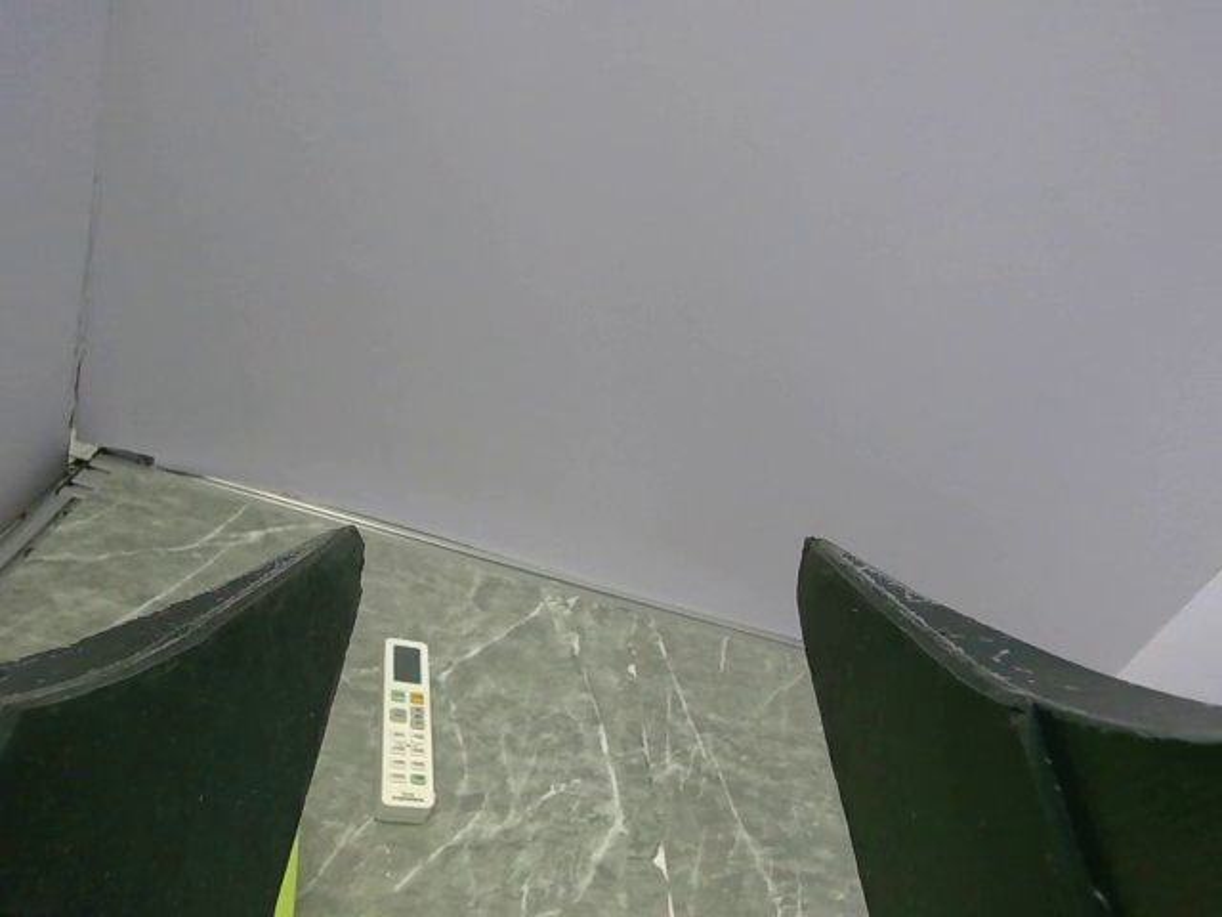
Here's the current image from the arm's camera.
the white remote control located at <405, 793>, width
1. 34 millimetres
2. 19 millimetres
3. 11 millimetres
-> 1
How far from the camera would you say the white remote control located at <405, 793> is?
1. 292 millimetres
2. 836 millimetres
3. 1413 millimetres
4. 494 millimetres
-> 4
